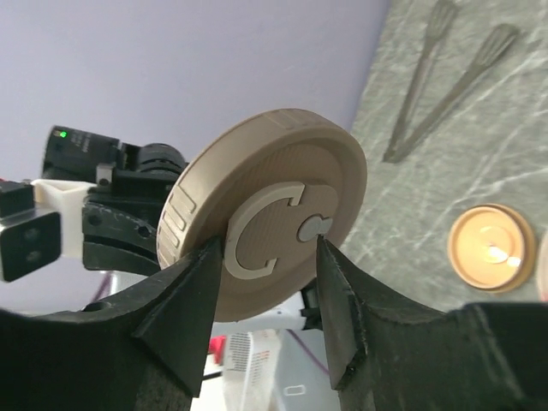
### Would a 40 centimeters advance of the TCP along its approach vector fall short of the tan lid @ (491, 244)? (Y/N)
N

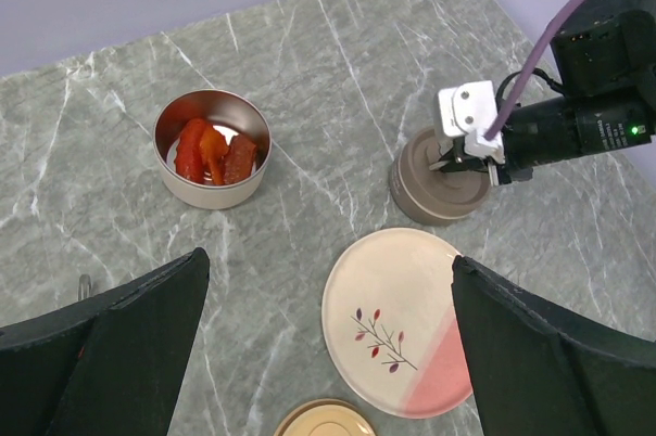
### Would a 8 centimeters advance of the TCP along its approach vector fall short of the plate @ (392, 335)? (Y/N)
Y

